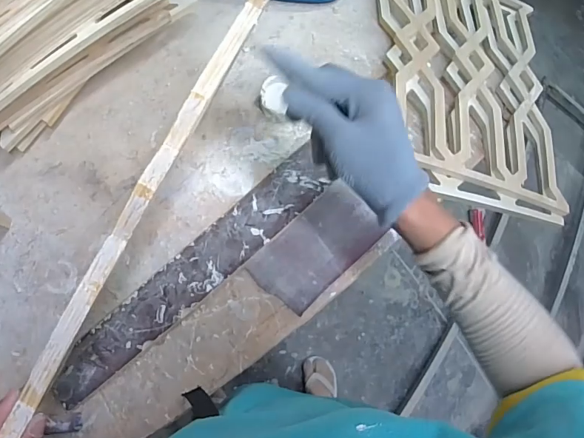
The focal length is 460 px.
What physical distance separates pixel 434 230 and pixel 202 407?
306mm

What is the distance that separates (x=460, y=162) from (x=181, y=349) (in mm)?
455

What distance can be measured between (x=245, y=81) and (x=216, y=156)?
133mm

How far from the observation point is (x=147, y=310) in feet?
1.843

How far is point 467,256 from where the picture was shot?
0.321m

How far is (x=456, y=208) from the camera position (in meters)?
1.516

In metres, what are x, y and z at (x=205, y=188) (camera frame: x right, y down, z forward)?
(-0.117, -0.042, 0.614)

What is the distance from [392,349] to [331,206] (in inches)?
37.19

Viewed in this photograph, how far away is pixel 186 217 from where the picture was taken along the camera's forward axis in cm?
60.1

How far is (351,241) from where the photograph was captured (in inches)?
23.03

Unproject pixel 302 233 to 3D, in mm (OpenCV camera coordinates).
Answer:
(13, 19, 599)

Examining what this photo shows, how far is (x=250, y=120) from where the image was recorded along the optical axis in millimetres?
649

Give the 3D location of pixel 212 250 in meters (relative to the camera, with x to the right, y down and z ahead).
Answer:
(-0.105, 0.042, 0.590)

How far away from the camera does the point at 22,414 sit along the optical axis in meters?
0.248

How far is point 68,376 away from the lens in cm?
52.7

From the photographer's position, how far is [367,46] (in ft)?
2.333
